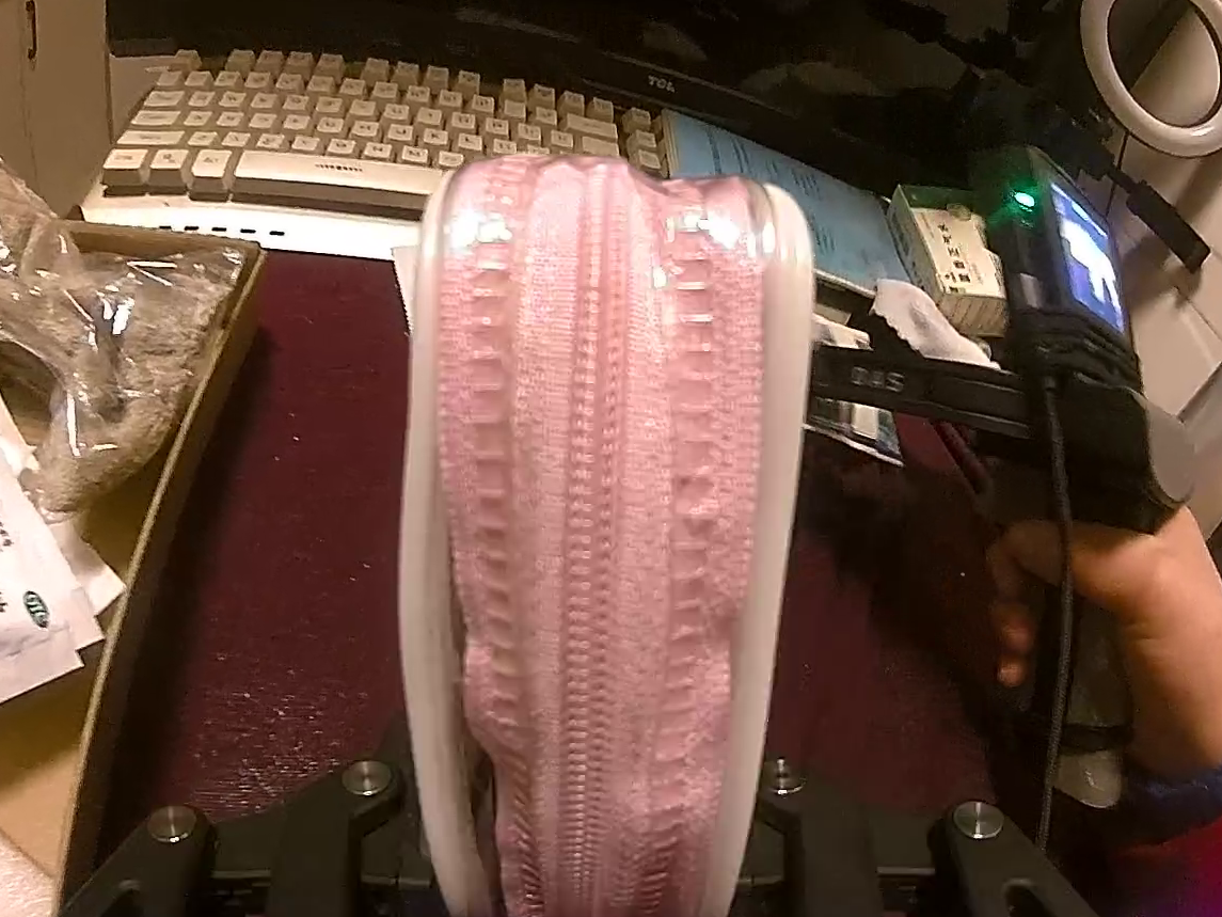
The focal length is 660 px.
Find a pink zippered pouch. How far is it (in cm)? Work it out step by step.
Position in the image: (598, 455)
Edges: (400, 532), (787, 561)
Span in pixels = sqrt((787 - 400)^2 + (561 - 532)^2) = 388 px
True span: about 3.5 cm
Distance = focal length * true span / span in pixels = 660 * 3.5 / 388 = 6.0 cm
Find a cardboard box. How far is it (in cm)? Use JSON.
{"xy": [192, 423], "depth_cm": 16.0}
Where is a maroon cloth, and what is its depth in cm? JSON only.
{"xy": [299, 530], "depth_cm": 18.9}
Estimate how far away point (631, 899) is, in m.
0.06
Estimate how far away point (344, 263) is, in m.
0.27
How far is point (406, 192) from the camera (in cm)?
28.4
